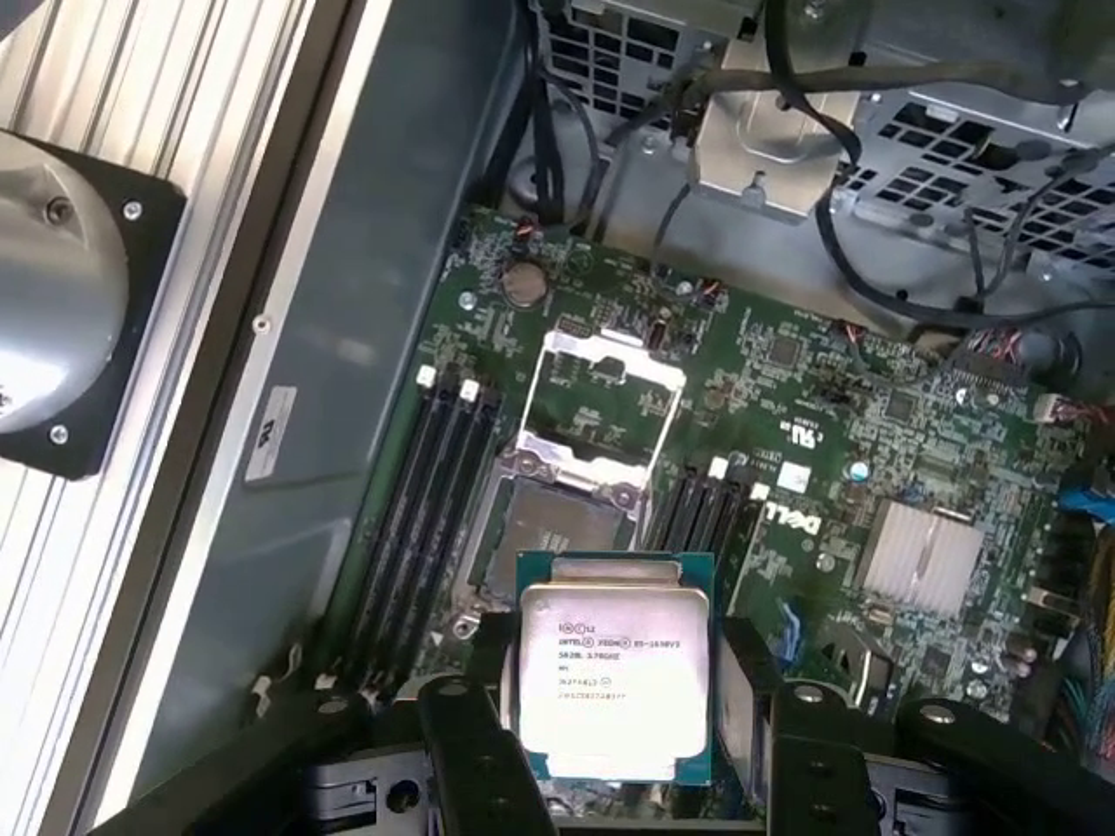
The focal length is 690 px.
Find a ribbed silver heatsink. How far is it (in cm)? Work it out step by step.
Pixel: (917, 559)
Endpoints: (870, 542), (971, 575)
Size in pixels = √((971 − 870)² + (575 − 542)²) = 106 px
Physical size ≈ 4.6 cm
Distance from the camera = focal length × physical size / size in pixels = 690 × 4.6 / 106 = 29.9 cm
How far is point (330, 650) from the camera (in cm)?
32.0
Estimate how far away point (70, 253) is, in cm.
31.3
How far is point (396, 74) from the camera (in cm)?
19.9
